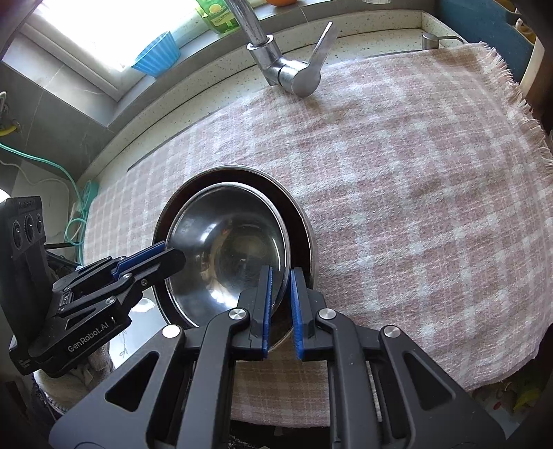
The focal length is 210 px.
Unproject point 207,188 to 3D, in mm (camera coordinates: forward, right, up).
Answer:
(156, -54, 23)

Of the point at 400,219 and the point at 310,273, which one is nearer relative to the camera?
the point at 310,273

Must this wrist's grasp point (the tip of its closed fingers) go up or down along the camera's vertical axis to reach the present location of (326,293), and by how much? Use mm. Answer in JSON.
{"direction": "down", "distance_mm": 29}

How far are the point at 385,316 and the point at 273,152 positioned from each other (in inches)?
7.89

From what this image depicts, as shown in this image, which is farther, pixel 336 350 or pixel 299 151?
pixel 299 151

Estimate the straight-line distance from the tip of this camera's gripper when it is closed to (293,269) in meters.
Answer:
0.018

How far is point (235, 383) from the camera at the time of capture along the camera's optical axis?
18.2 cm

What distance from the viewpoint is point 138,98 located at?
34.8 centimetres

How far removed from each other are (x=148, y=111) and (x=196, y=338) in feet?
1.658

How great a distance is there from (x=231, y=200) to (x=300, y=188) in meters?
0.079

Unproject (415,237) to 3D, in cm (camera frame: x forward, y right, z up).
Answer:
(15.9, 12.2, -1.7)

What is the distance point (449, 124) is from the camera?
16.1 cm

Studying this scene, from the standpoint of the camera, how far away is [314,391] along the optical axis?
154 millimetres

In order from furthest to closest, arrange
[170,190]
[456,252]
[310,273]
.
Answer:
1. [170,190]
2. [456,252]
3. [310,273]

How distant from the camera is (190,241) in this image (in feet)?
0.557

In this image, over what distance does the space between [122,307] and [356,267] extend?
0.178 m

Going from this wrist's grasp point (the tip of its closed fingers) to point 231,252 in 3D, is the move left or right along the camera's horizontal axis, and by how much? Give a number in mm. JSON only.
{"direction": "left", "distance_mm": 38}

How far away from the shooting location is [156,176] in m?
0.302

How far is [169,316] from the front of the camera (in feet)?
0.480

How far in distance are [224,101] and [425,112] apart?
0.325 m

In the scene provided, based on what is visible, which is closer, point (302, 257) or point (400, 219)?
point (302, 257)

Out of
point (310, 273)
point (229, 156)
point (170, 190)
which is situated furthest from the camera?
point (170, 190)

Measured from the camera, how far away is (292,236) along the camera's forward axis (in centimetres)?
12.5

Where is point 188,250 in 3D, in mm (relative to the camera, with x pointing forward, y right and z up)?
(168, -75, -27)

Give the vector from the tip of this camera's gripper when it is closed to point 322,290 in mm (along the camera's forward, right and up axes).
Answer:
(49, 39, -27)

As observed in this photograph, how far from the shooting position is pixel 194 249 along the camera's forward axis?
17.1 cm

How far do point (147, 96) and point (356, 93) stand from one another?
42.8 cm
